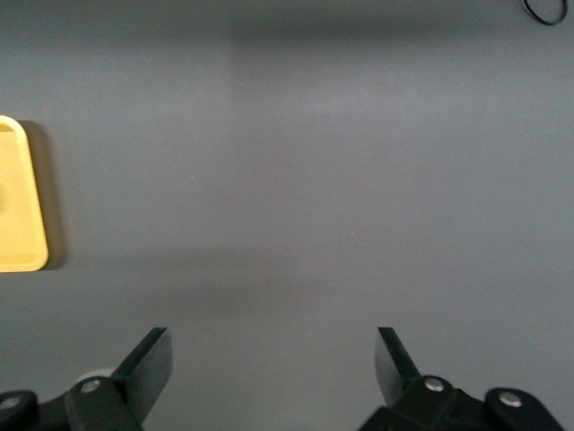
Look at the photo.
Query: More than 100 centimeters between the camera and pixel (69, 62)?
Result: Nope
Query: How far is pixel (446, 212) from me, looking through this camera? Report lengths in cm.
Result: 59.1 centimeters
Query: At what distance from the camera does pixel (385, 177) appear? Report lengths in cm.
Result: 58.4 centimeters
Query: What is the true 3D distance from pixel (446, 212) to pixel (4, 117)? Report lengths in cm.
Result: 74.7 centimeters
